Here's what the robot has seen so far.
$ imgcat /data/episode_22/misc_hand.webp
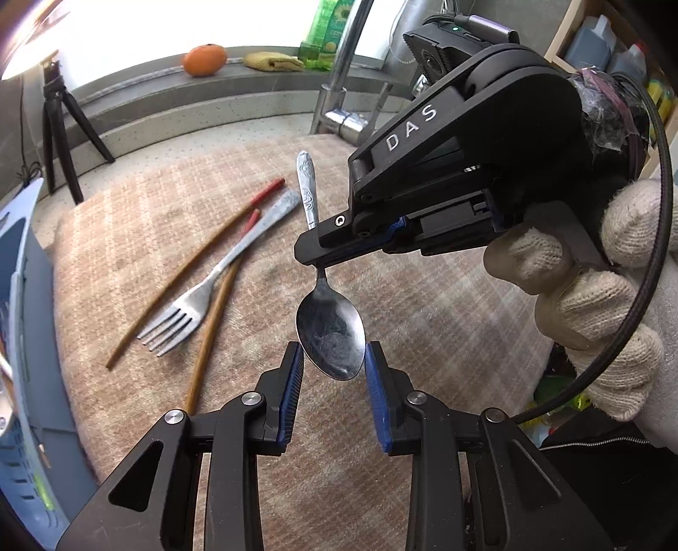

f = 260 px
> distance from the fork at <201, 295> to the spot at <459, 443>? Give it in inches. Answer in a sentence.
The 3D distance between the fork at <201, 295> and the spot at <459, 443> comes to 6.6 in.
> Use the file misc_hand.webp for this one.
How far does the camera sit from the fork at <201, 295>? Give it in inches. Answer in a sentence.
From where the picture was taken, the fork at <201, 295> is about 6.4 in away.
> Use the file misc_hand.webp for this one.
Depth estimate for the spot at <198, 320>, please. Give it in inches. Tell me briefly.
The spot at <198, 320> is at a depth of 6.0 in.
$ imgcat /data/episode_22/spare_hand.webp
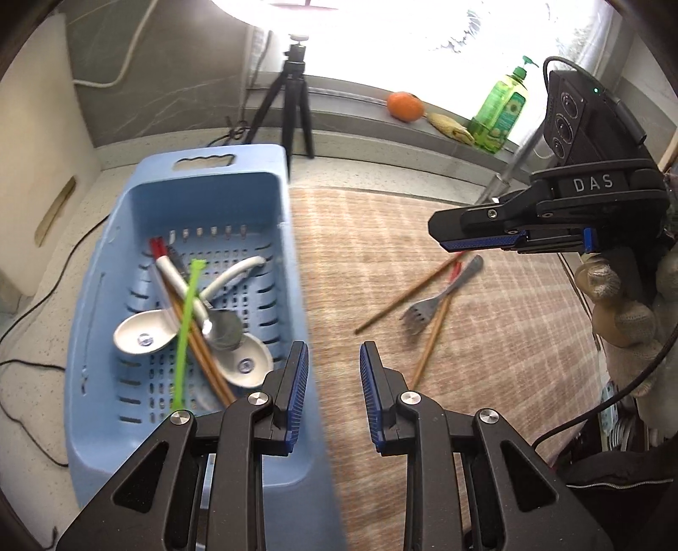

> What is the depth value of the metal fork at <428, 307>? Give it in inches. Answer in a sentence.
The metal fork at <428, 307> lies at roughly 9.9 in from the camera.
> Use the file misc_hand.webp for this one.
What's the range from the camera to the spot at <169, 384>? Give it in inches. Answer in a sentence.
From the lens, the spot at <169, 384> is about 5.0 in away.
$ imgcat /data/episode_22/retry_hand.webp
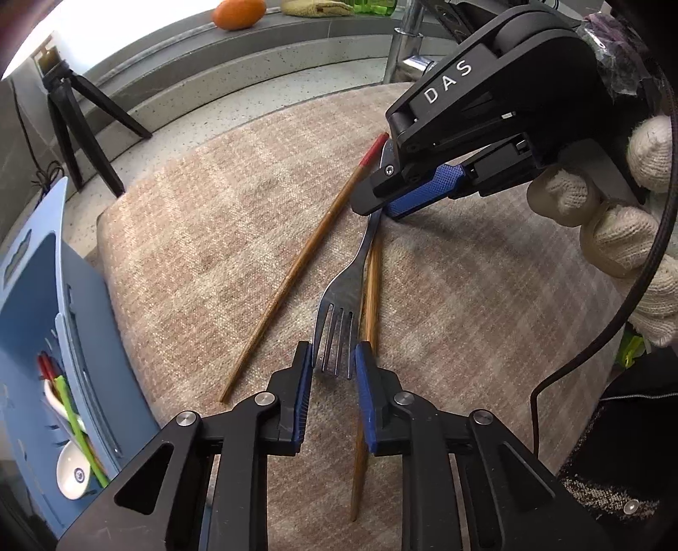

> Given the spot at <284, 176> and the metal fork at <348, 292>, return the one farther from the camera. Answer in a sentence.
Comparing how far the spot at <284, 176> and the metal fork at <348, 292> are from the camera, the farther is the spot at <284, 176>.
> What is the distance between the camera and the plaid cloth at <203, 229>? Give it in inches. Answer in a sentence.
The plaid cloth at <203, 229> lies at roughly 5.9 in from the camera.
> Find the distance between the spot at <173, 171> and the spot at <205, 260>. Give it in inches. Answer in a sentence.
Going straight from the spot at <173, 171> to the spot at <205, 260> covers 3.6 in.
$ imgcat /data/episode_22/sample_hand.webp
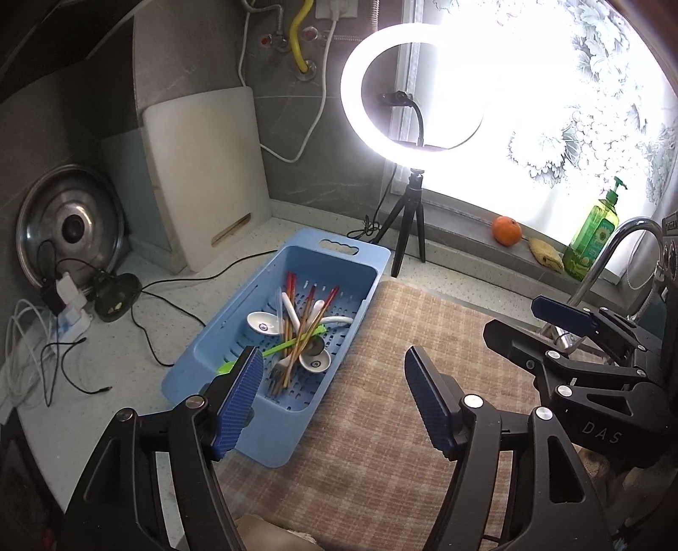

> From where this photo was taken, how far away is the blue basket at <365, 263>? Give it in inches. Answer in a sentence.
The blue basket at <365, 263> is at a depth of 16.4 in.
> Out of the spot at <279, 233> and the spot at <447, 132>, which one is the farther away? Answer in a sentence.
In this photo, of the spot at <279, 233> and the spot at <447, 132>, the more distant one is the spot at <279, 233>.
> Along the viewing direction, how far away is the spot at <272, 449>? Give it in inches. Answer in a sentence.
Looking through the camera, the spot at <272, 449> is about 8.1 in away.
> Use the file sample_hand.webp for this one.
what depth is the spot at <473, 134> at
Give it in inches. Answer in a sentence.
Along the camera's viewing axis, the spot at <473, 134> is 12.6 in out.
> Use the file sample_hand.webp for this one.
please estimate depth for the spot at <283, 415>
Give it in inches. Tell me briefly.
The depth of the spot at <283, 415> is 9.2 in.
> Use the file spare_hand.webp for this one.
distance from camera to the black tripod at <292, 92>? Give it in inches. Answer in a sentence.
From where the picture was taken, the black tripod at <292, 92> is about 10.7 in away.
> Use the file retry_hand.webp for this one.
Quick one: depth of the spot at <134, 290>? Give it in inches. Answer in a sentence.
Along the camera's viewing axis, the spot at <134, 290> is 5.2 in out.
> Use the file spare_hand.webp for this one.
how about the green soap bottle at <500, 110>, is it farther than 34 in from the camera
no
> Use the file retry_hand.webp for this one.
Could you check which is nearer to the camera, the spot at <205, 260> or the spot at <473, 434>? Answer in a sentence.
For the spot at <205, 260> versus the spot at <473, 434>, closer to the camera is the spot at <473, 434>.
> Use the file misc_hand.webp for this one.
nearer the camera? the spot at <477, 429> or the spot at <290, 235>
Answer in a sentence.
In the comparison between the spot at <477, 429> and the spot at <290, 235>, the closer to the camera is the spot at <477, 429>.
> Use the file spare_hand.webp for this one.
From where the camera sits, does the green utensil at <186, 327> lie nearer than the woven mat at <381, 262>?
yes
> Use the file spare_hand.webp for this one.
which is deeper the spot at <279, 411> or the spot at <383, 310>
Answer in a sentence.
From the camera's viewpoint, the farther of the spot at <279, 411> and the spot at <383, 310> is the spot at <383, 310>.
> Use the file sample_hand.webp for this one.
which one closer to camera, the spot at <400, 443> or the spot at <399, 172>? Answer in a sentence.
Checking the spot at <400, 443> against the spot at <399, 172>, the one with less depth is the spot at <400, 443>.
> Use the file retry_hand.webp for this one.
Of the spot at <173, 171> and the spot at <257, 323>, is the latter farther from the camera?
no
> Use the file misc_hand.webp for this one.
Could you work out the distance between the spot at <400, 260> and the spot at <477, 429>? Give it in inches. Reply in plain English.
Straight-line distance, the spot at <400, 260> to the spot at <477, 429>: 6.7 in.
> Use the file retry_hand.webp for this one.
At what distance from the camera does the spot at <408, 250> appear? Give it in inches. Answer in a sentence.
Seen from the camera, the spot at <408, 250> lies at a depth of 6.1 in.
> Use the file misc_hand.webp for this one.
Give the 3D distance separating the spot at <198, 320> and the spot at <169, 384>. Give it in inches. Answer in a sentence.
The spot at <198, 320> and the spot at <169, 384> are 1.8 in apart.
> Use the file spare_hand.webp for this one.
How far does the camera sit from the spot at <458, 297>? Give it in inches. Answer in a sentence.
Seen from the camera, the spot at <458, 297> lies at a depth of 10.6 in.
